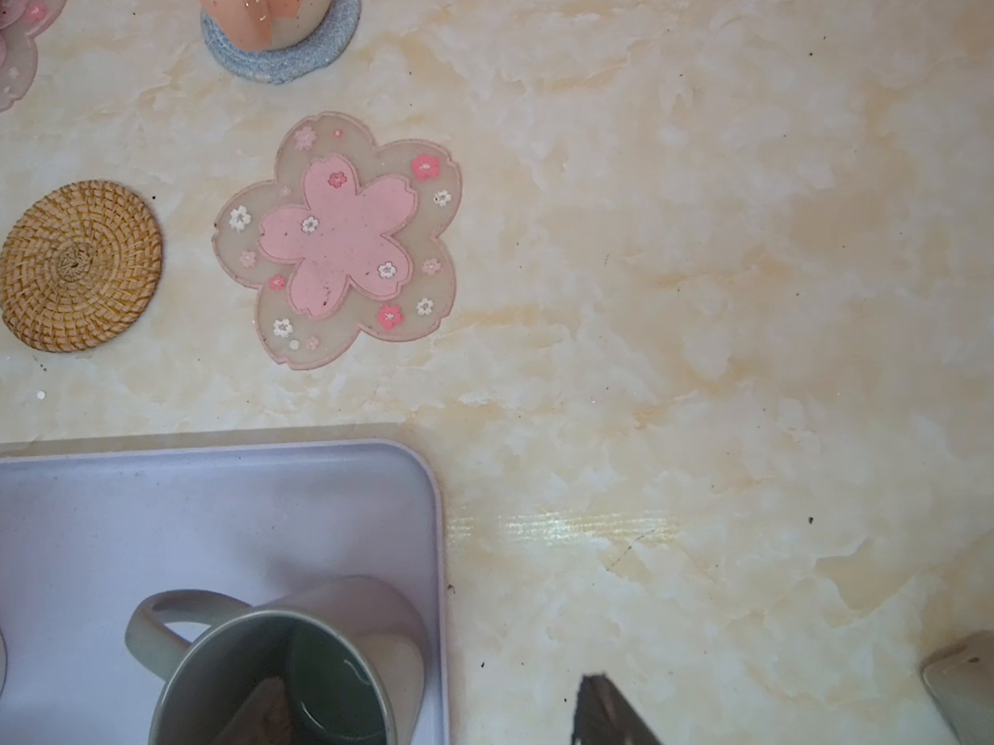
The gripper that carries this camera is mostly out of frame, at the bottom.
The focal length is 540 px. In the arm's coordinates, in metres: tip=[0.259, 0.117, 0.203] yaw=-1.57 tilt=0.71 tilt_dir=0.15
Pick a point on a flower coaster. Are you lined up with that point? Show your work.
Flower coaster: at (329, 237)
Going straight down, the gripper lands at: (472, 597)
Offset right in the picture ≈ -0.082 m
Offset up in the picture ≈ 0.193 m
Picture right, in the arm's axes = (cos(yaw), sin(yaw)) = (cos(-1.57), sin(-1.57)) = (0.001, -1.000)
Picture up, in the arm's axes = (-sin(yaw), cos(yaw)) = (1.000, 0.001)
Move = offset right * picture right + offset up * picture up = -0.082 * (0.001, -1.000) + 0.193 * (1.000, 0.001) = (0.193, 0.082) m
Target = tip + move = (0.259, 0.117) + (0.193, 0.082) = (0.452, 0.199) m
Distance to move = sqrt(0.193^2 + 0.082^2) = 0.210 m
Lined up (within 0.02 m)? 0.210 >= 0.02, so no
